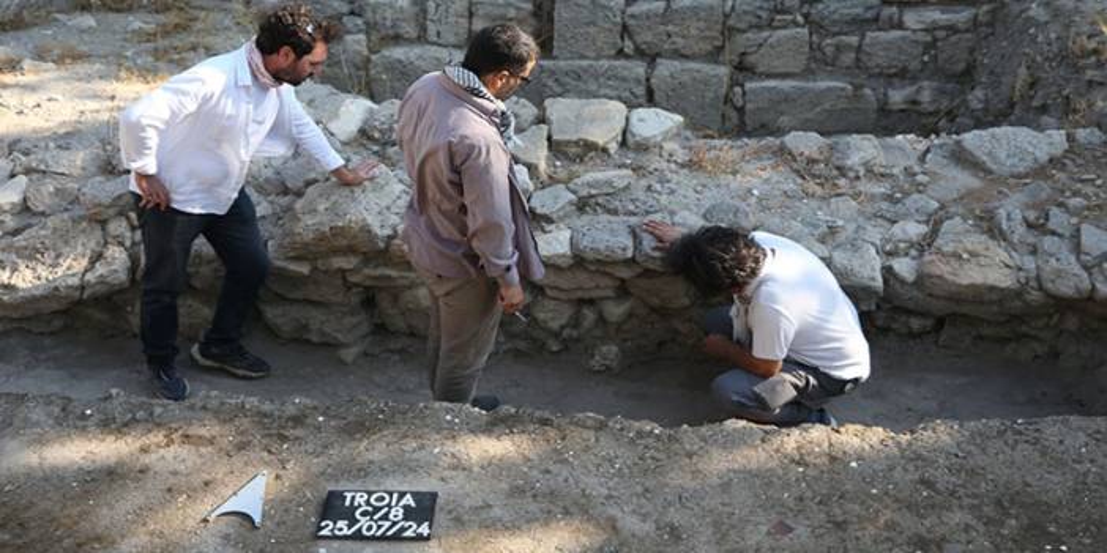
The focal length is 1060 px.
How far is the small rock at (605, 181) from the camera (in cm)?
493.4
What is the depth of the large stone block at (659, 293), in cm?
478.5
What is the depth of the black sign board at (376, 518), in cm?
316.2
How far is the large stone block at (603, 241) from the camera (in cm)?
465.6
